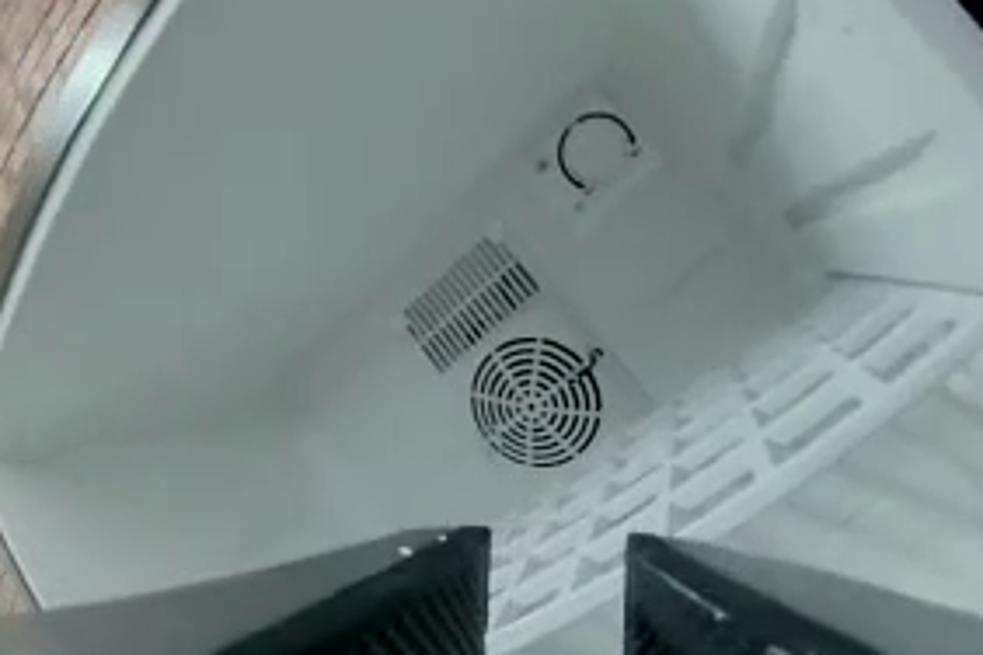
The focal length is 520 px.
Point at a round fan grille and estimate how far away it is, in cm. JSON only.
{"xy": [538, 405], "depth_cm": 30.6}
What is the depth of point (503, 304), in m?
0.31
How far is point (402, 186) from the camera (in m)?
0.27
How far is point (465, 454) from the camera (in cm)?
32.5
